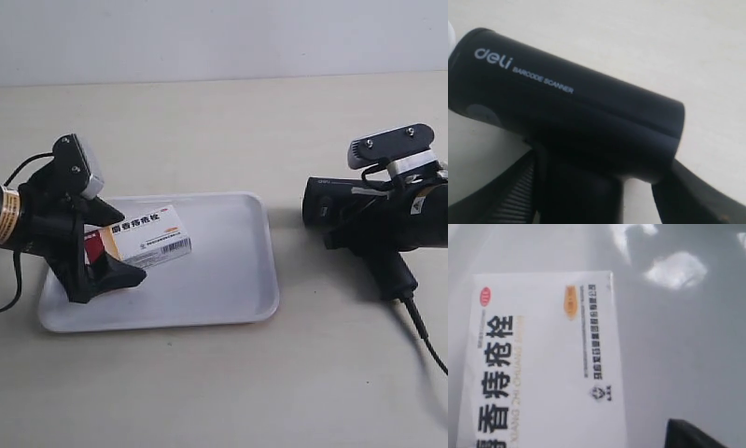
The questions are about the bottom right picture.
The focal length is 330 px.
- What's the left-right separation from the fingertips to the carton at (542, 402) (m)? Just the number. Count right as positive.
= -0.006
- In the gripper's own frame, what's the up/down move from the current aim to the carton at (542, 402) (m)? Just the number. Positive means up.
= 0.015
